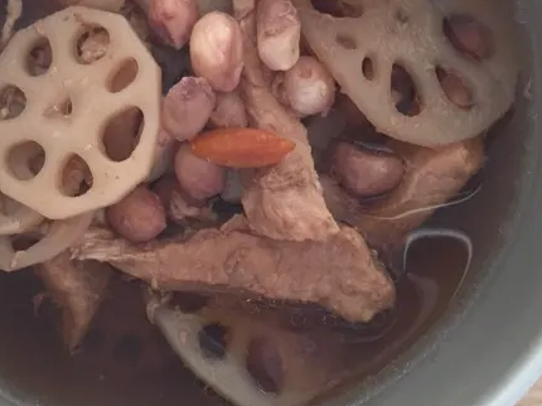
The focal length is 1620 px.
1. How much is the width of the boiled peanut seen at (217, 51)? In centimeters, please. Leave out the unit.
1.1
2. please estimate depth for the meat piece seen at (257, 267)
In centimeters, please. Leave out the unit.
33.9
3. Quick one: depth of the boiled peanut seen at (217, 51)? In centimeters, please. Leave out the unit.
32.5
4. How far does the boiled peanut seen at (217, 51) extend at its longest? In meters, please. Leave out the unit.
0.016
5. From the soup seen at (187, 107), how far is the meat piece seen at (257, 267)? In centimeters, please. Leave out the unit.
3.9
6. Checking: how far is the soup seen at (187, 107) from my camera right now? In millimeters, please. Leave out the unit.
325
